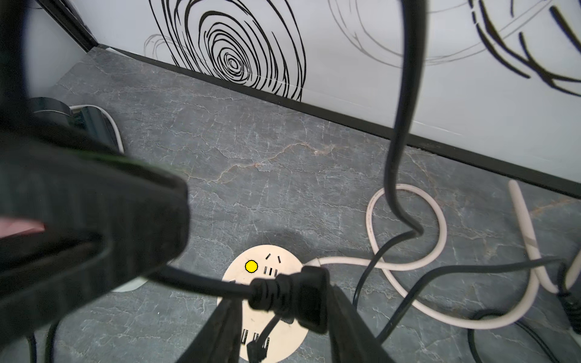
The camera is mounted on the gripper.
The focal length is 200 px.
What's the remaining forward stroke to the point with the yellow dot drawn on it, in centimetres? About 10.8cm.
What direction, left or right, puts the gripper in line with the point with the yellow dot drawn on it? Left.
